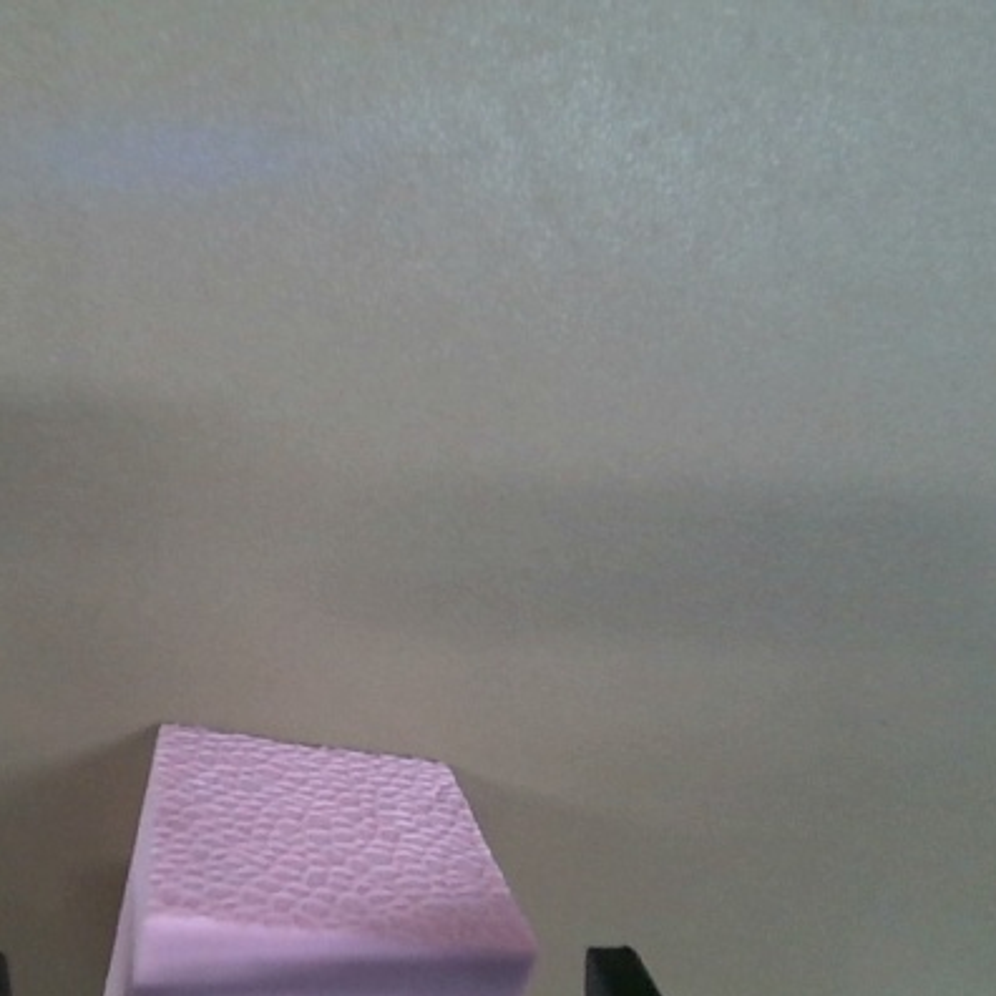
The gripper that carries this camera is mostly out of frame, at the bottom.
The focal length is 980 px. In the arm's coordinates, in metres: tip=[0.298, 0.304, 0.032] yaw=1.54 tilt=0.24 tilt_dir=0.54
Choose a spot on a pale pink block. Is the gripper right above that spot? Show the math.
Pale pink block: at (310, 982)
Going straight down, the gripper lands at: (301, 961)
Gap right in the picture ≈ -0.001 m
Gap up in the picture ≈ 0.018 m, ignoring height (the point only appears below the landing spot because of the viewpoint)
Picture right, in the arm's axes = (cos(yaw), sin(yaw)) = (cos(1.54), sin(1.54)) = (0.031, 1.000)
Picture up, in the arm's axes = (-sin(yaw), cos(yaw)) = (-1.000, 0.031)
Move = gap right × picture right + gap up × picture up = -0.001 × (0.031, 1.000) + 0.018 × (-1.000, 0.031) = (-0.018, 0.000) m
New position = tip + move = (0.298, 0.304) + (-0.018, 0.000) = (0.280, 0.304) m
Length of the move = √((-0.018)² + 0.000²) = 0.018 m
Lined up (within 0.02 m)? 0.018 < 0.02, so yes
